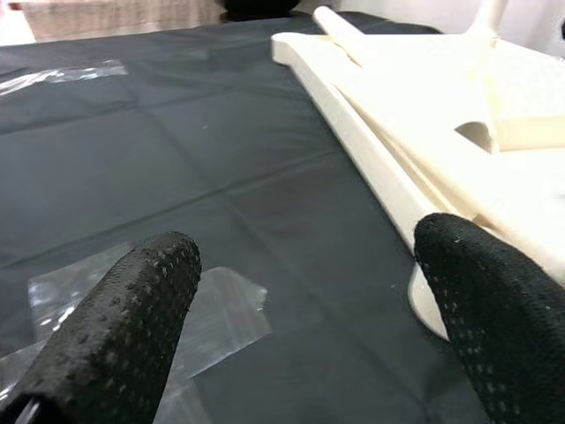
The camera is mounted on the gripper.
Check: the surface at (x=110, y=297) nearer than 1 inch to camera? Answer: No
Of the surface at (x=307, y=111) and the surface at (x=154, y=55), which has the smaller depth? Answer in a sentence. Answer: It's the surface at (x=307, y=111).
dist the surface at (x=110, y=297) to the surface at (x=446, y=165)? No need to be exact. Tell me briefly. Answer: roughly 8 inches
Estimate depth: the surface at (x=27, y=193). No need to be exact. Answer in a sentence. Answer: The surface at (x=27, y=193) sits about 10 inches away.
